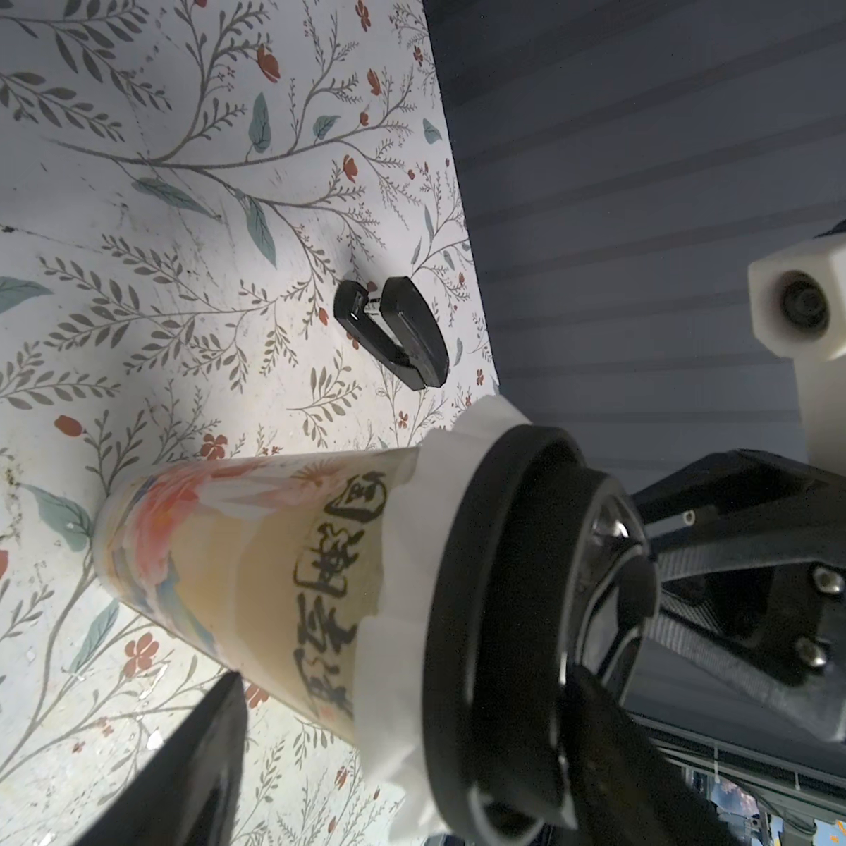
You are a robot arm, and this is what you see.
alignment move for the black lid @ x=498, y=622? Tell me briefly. Just 17 millimeters right and 23 millimeters up.
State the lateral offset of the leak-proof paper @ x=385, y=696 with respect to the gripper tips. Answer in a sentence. It's 2 millimeters left.
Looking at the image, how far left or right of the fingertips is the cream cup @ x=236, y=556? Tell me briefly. Maybe 42 millimeters left.
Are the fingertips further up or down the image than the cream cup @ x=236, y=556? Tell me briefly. In the image, the fingertips appear further down.
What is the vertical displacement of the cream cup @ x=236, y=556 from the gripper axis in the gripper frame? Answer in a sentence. Moving 4 millimeters up aligns it.
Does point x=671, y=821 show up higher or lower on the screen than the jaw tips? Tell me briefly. Point x=671, y=821 is lower in the picture.
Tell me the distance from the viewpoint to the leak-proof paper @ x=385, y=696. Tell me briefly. Estimated at 84 millimeters.
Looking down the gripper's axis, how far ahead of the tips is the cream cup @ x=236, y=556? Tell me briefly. Estimated 33 millimeters.
